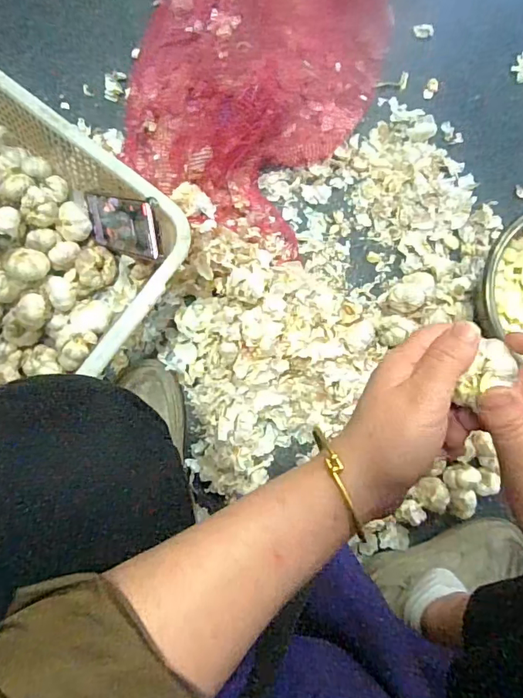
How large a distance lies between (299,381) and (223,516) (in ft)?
1.477

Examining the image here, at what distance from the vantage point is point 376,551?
71.0 cm

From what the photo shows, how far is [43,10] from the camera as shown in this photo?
0.710m

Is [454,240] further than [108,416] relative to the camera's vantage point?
Yes

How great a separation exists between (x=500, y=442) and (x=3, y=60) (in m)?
0.831

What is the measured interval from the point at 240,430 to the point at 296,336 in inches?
6.27

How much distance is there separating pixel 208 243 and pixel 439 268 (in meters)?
0.358

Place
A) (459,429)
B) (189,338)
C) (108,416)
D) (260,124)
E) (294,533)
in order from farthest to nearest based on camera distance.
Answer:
(189,338), (260,124), (108,416), (459,429), (294,533)

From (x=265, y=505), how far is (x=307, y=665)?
8.58 inches

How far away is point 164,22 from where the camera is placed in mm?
707

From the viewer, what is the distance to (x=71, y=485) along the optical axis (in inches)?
12.57

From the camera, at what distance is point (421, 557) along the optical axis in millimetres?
680

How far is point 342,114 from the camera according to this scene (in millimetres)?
719

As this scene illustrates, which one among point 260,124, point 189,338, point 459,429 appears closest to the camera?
point 459,429

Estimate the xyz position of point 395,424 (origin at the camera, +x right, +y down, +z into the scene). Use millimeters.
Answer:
(72, 40, 254)

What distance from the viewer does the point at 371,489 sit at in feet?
0.840

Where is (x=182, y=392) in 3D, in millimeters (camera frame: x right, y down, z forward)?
(-117, 63, 702)

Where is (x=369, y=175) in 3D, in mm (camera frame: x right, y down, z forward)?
(172, -275, 733)

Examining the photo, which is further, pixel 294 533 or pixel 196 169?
pixel 196 169

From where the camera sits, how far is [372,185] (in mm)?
731

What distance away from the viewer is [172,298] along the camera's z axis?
702mm

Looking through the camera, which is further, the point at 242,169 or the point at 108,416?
the point at 242,169

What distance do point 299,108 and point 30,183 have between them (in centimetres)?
41.0
